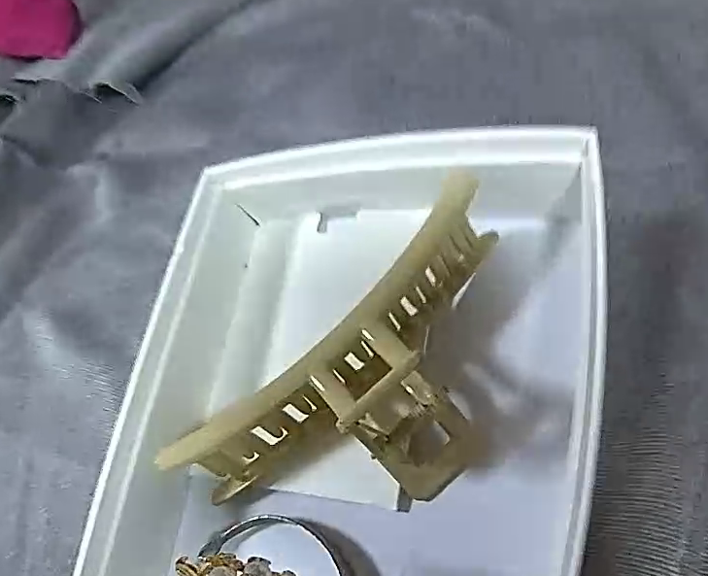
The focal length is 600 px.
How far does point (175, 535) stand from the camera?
17.9cm

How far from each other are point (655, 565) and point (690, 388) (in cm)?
5.5

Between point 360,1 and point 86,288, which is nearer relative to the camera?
point 86,288

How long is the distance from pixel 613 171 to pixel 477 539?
149mm

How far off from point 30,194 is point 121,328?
0.545ft

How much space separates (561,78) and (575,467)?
0.20 metres

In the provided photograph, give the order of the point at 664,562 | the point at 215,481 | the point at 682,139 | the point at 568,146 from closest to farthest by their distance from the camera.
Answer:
the point at 664,562 < the point at 568,146 < the point at 215,481 < the point at 682,139

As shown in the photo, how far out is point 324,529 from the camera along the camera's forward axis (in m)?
0.17

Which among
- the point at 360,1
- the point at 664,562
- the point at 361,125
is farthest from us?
the point at 360,1

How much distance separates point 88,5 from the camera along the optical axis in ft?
1.32

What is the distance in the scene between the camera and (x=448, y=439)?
0.16 m

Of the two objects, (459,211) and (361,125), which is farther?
(361,125)

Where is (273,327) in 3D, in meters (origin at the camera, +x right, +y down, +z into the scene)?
(-0.028, 0.014, 0.206)

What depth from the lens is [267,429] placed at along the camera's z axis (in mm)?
172

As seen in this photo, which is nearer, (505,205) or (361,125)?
(505,205)

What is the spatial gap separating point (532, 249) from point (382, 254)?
5.0 centimetres

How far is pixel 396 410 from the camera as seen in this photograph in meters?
0.16

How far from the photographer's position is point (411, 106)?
271 mm

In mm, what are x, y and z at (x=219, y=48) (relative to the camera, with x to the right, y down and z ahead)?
(-83, -169, 384)

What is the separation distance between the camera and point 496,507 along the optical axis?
154 millimetres

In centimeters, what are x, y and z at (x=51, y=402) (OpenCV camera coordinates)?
(-13.4, 4.7, 23.9)

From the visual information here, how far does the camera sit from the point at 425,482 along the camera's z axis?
16.0 centimetres

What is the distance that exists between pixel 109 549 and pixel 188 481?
39 mm
